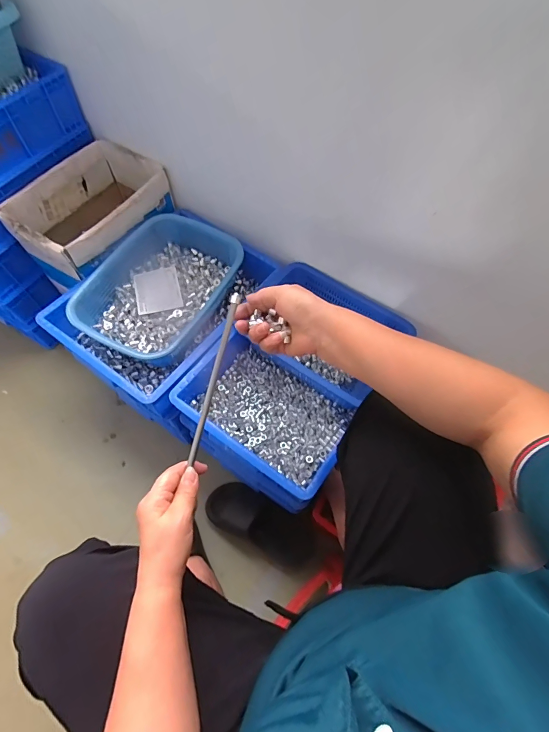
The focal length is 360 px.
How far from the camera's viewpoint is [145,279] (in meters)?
0.791

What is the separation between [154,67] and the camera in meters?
0.686

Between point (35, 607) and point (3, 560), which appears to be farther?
point (3, 560)

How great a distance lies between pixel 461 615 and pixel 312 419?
479mm

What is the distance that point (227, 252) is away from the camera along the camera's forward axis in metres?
0.816

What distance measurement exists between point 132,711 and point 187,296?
2.127 feet

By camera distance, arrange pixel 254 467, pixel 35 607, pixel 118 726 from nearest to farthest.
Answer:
pixel 118 726
pixel 35 607
pixel 254 467

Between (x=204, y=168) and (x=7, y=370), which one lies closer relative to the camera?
(x=204, y=168)

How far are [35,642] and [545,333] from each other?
3.055 ft

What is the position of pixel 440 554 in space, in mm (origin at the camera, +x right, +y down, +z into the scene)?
(187, 212, 397)

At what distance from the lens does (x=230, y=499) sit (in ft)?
2.610

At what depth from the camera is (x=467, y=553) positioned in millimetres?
390

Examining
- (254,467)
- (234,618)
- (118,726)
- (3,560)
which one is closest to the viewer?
(118,726)

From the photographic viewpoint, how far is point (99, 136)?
0.859m

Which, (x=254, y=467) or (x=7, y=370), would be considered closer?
(x=254, y=467)

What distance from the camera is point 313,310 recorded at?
1.324 ft

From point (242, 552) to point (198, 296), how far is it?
1.870 feet

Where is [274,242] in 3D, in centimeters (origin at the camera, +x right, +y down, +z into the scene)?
(0.1, -28.0, 82.0)

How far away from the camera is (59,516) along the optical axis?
82.7cm

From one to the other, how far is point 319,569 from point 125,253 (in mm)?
808

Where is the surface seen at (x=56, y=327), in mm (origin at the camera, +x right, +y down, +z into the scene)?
(-416, -72, 702)

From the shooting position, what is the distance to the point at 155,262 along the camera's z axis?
2.755ft

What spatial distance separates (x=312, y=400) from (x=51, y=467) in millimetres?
665
